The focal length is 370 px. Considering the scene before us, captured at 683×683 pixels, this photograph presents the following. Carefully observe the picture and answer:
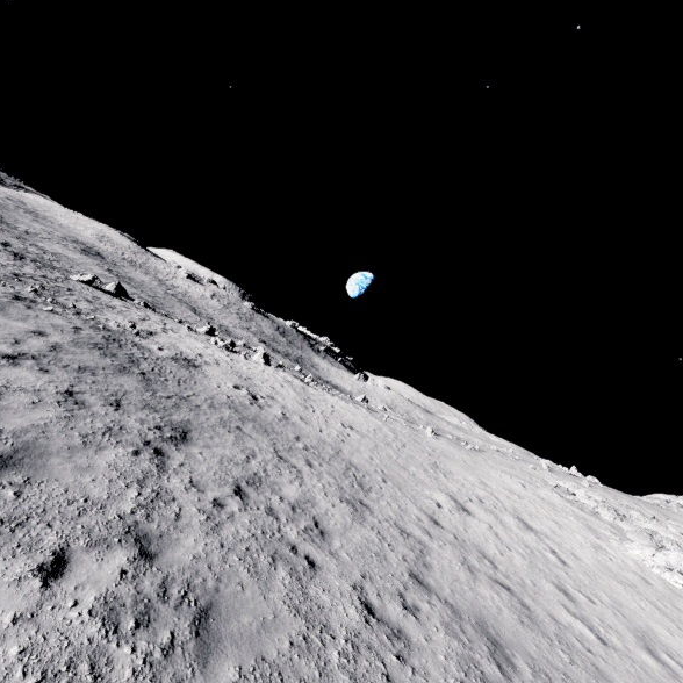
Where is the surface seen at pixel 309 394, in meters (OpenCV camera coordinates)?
(-2.17, 3.74, 25.50)

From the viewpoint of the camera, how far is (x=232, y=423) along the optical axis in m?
12.7

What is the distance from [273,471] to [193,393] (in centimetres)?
544

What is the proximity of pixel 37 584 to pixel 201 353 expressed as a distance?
67.1 feet

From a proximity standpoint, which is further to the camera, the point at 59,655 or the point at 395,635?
the point at 395,635

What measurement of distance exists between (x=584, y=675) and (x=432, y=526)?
4.73 m

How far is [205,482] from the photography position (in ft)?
26.1

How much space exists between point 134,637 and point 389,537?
6.75m

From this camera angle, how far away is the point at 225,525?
682 cm

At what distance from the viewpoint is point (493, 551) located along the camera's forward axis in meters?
11.4

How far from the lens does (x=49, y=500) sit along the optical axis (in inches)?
211

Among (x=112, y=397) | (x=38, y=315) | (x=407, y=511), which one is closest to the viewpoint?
(x=112, y=397)

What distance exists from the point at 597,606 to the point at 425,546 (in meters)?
5.57

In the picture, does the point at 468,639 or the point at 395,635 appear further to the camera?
the point at 468,639

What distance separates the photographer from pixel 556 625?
8689mm

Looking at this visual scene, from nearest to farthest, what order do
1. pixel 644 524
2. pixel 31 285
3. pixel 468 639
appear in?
pixel 468 639, pixel 644 524, pixel 31 285

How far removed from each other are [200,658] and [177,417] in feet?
24.7

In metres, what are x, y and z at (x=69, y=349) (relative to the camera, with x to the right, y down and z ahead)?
(-8.85, 0.30, 12.27)

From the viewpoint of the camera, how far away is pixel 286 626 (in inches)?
204

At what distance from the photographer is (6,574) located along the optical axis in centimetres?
405

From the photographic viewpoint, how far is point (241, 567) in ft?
19.4

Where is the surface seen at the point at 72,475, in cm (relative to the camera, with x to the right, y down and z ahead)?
(-440, 223, 614)
